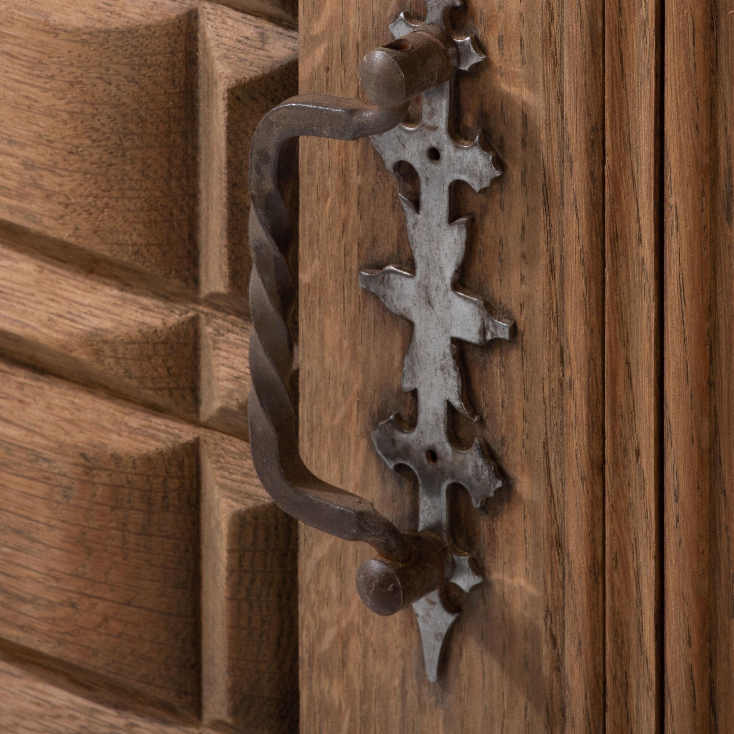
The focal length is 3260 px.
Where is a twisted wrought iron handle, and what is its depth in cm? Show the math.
Position in the image: (277, 359)
Opposite edges: (277, 109), (373, 608)
Size in the image = √((373 - 277)² + (608 - 109)²) = 508 px
Actual size ≈ 16.7 cm
Distance from the camera = focal length · actual size / size in the image = 3260 · 16.7 / 508 = 107.2 cm
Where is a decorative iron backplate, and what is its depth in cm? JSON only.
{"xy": [439, 304], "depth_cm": 107.8}
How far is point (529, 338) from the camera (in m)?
1.065
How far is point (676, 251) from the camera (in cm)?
102.7
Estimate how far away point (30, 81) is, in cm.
116.3
